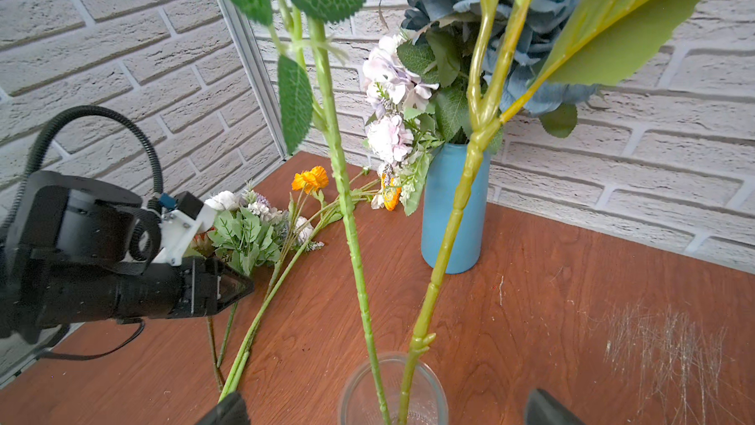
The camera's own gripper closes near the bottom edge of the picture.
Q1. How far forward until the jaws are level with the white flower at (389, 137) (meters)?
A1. Ignoring sideways offset, the white flower at (389, 137) is ahead of the fingertips along the tool axis by 0.212 meters.

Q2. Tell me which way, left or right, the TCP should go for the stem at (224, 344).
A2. Measured against the claw, the stem at (224, 344) lies left.

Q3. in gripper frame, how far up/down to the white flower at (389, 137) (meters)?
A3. For the arm to point straight at the white flower at (389, 137), its up/down shift in gripper coordinates is 0.054 meters up.

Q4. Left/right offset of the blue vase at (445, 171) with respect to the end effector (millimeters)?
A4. Compared with the fingertips, the blue vase at (445, 171) sits off to the side by 76 millimeters to the right.

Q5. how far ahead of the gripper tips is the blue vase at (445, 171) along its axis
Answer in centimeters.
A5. Looking down the gripper's axis, the fingertips are behind the blue vase at (445, 171) by 27.9 centimeters.

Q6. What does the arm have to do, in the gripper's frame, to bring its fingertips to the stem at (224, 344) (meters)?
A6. In the end effector's frame, the offset from the fingertips to the stem at (224, 344) is 0.241 meters to the left, 0.234 meters down and 0.263 meters forward.

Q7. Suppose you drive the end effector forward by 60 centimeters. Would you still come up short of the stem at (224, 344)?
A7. no

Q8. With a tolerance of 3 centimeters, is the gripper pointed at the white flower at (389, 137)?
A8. no

